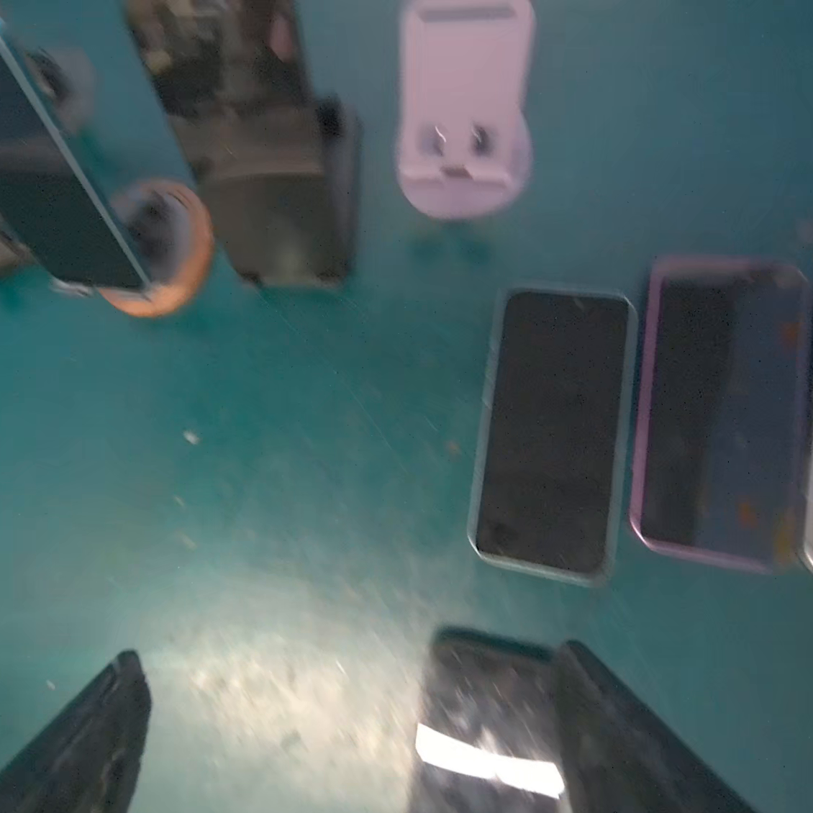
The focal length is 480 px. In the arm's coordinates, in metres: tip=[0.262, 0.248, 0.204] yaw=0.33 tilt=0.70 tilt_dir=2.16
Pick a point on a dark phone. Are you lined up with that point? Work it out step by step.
Dark phone: pixel (544, 516)
Spot straight below the gripper: (406, 562)
Offset right in the image: about 0.075 m
Offset up in the image: about 0.024 m
Image right, in the arm's axes = (cos(yaw), sin(yaw)) = (cos(0.33), sin(0.33)) = (0.946, 0.324)
Image up, in the arm's axes = (-sin(yaw), cos(yaw)) = (-0.324, 0.946)
Move = offset right * image right + offset up * image up = 0.075 * (0.946, 0.324) + 0.024 * (-0.324, 0.946) = (0.063, 0.047) m
New position = tip + move = (0.262, 0.248) + (0.063, 0.047) = (0.325, 0.295) m
Distance to move = sqrt(0.063^2 + 0.047^2) = 0.079 m
Lined up (within 0.02 m)? 0.079 >= 0.02, so no
